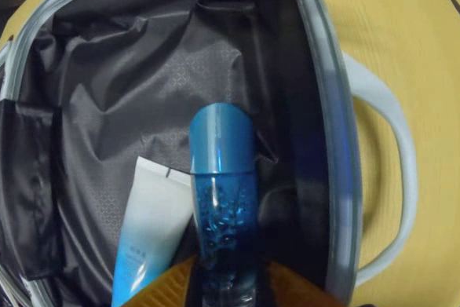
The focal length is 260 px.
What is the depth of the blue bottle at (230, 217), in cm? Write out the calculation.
True size: about 3.1 cm
Opposite edges: (196, 220), (256, 215)
Apparent size = sqrt((256 - 196)^2 + (220 - 215)^2) = 60 px
Depth = focal length * true size / apparent size = 260 * 3.1 / 60 = 13.4 cm
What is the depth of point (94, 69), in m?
0.20
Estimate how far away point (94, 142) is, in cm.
19.8
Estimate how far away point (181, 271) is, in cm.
12.6
